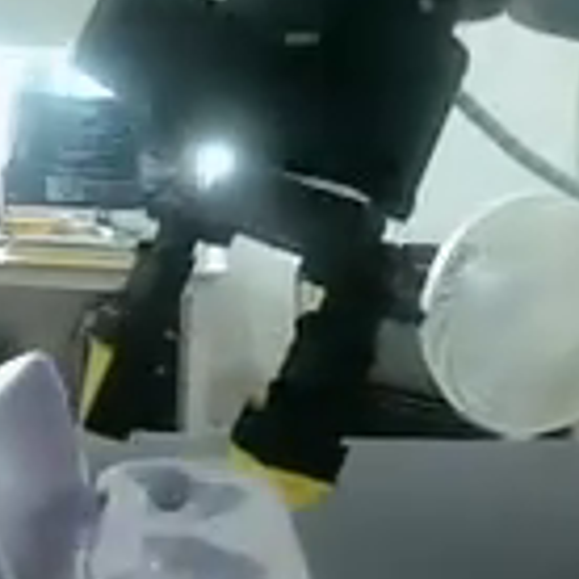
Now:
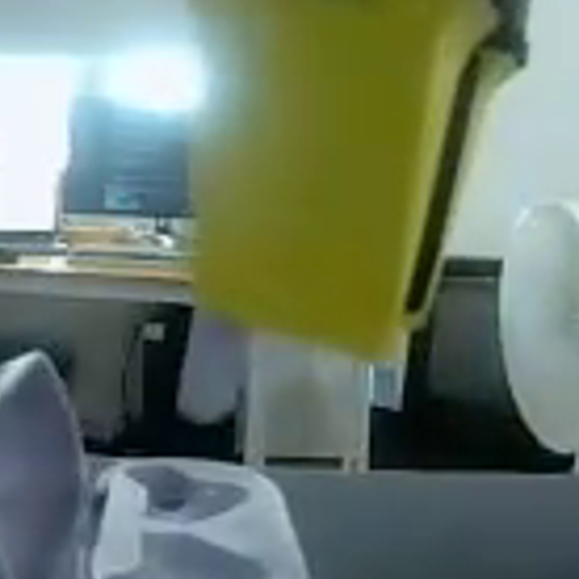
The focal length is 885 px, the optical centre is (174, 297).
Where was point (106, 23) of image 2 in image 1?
[49, 19]
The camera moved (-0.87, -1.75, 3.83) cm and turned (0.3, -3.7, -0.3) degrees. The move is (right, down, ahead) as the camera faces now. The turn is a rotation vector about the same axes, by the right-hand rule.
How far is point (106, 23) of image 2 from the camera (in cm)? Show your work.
In image 1: (49, 19)
Lens distortion: too large to triangulate
Estimated depth ~ 262.9 cm
